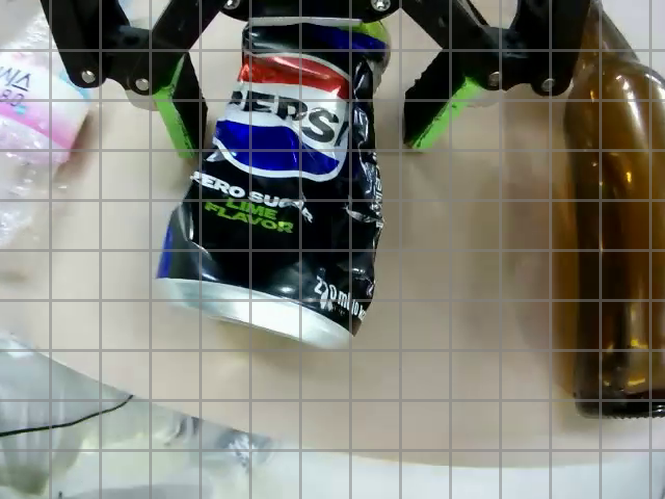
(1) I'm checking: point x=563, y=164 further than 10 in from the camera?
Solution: no
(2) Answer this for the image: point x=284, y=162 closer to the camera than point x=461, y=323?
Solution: yes
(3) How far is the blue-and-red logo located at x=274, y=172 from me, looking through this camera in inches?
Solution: 3.6
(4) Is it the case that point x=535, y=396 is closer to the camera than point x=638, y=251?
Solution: no
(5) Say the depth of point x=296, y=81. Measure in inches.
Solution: 3.9
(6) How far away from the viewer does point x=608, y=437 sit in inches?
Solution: 3.8
